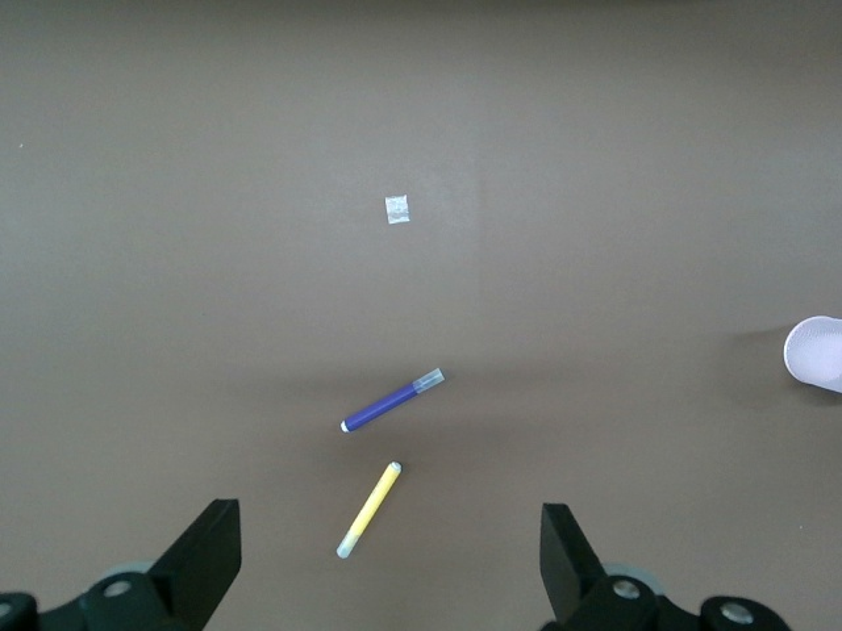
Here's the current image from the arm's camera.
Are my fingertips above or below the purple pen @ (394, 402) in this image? Below.
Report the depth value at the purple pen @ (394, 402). 0.593 meters.
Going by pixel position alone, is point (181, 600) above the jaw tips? No.
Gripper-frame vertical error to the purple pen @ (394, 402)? Down 0.070 meters.
